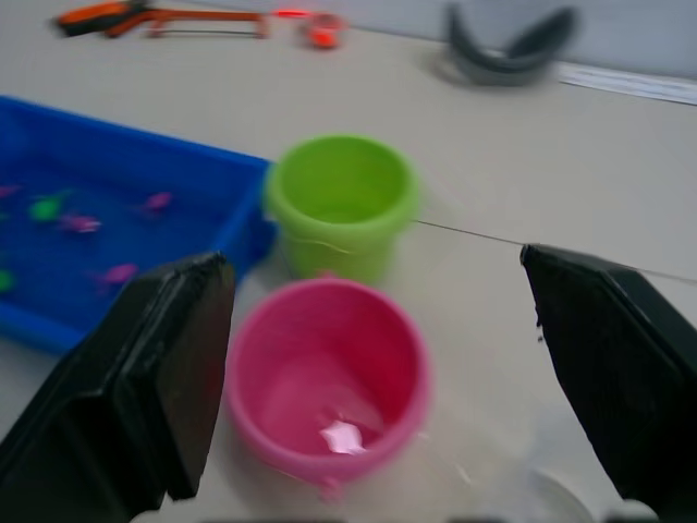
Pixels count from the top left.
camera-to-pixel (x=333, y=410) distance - 26.2 centimeters
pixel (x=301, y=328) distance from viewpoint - 25.6 centimeters
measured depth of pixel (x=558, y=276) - 8.3 centimeters
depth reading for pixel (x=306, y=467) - 18.7 centimeters
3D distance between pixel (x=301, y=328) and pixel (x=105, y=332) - 19.7 centimeters
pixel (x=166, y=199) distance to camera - 37.5 centimeters
